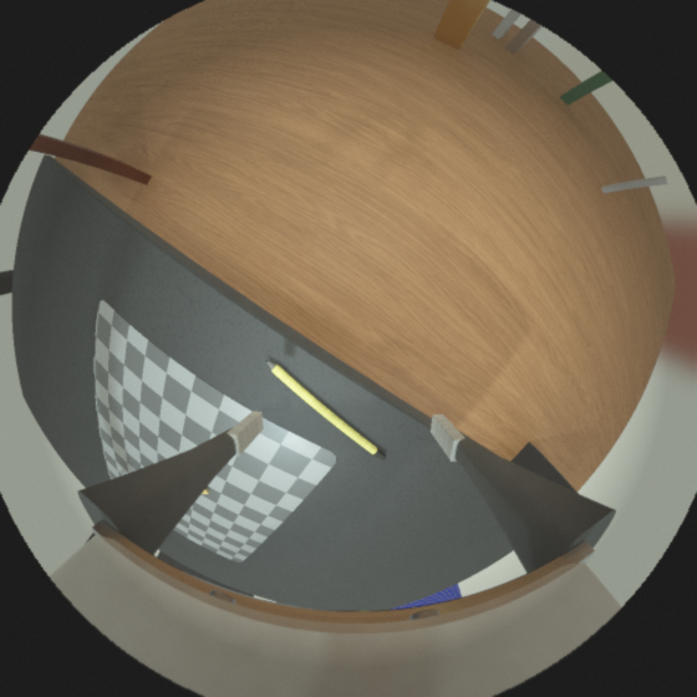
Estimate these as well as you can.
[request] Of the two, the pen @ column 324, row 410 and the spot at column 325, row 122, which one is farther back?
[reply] the spot at column 325, row 122
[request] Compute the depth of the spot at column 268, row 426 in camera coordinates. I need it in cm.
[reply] approx. 20.1 centimeters
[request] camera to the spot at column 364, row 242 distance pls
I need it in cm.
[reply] approx. 101.2 centimeters
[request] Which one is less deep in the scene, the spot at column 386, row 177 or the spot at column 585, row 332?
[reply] the spot at column 386, row 177
